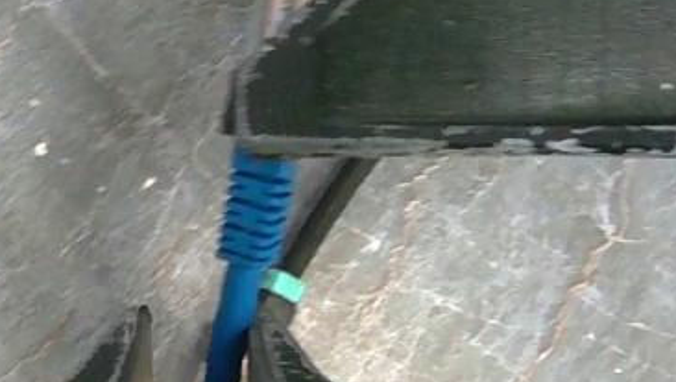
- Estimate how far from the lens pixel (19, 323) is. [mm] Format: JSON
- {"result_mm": 171}
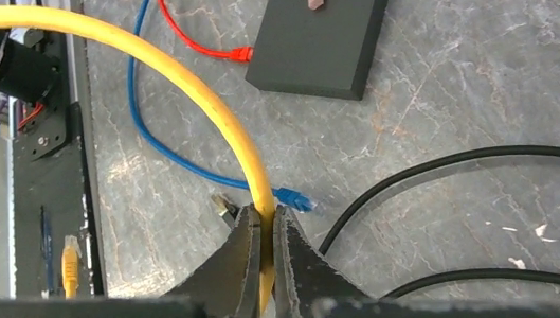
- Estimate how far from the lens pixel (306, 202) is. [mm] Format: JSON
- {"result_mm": 340}
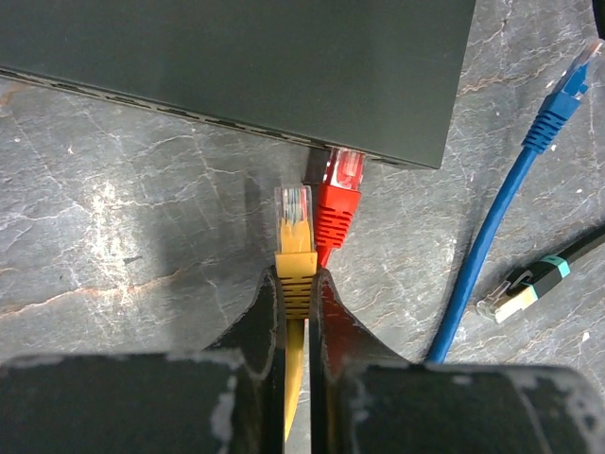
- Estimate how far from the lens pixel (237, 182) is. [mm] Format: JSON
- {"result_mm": 146}
